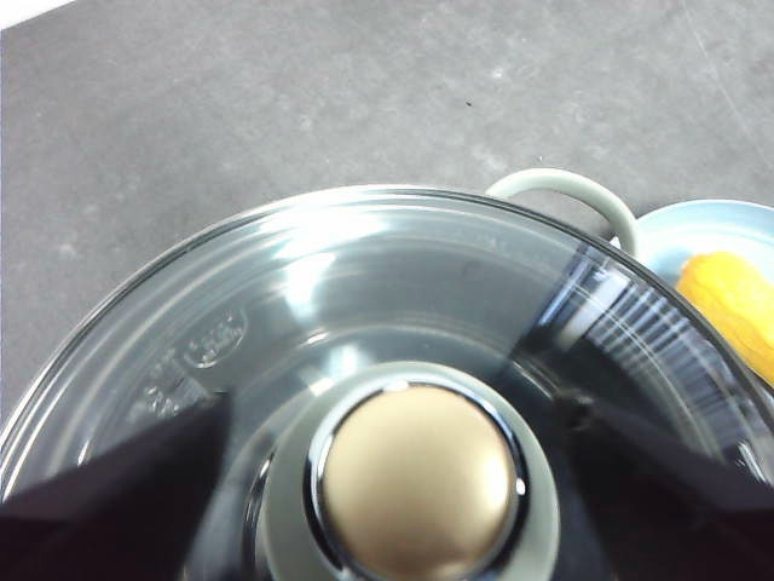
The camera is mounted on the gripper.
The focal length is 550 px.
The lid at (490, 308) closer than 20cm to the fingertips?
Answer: yes
